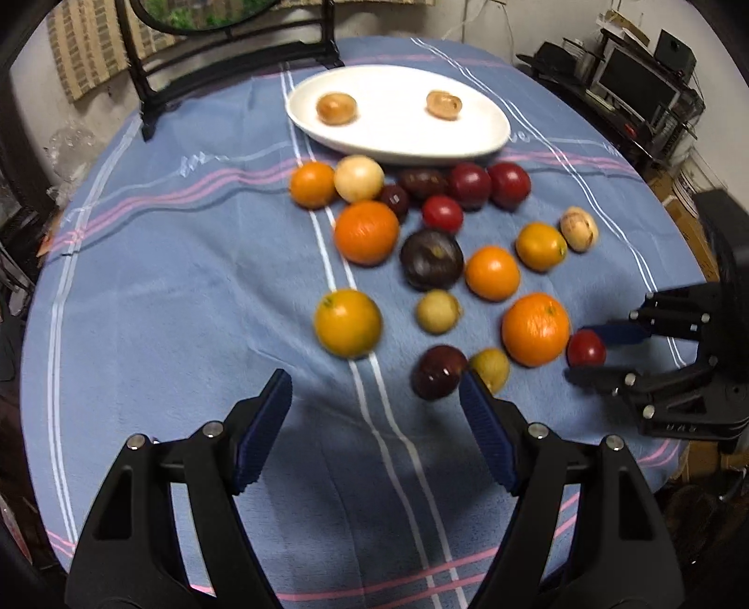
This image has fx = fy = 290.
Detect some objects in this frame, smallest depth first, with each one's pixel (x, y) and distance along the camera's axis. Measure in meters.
- orange fruit: [347, 323], 0.146 m
- orange fruit: [535, 330], 0.147 m
- pale yellow fruit: [492, 365], 0.149 m
- pale yellow fruit: [438, 311], 0.162 m
- orange fruit: [491, 272], 0.171 m
- orange fruit: [366, 233], 0.178 m
- orange fruit: [540, 246], 0.182 m
- pale yellow fruit: [356, 178], 0.195 m
- pale yellow fruit: [580, 231], 0.199 m
- dark brown date: [422, 184], 0.203 m
- orange fruit: [312, 186], 0.204 m
- white oval plate: [393, 125], 0.280 m

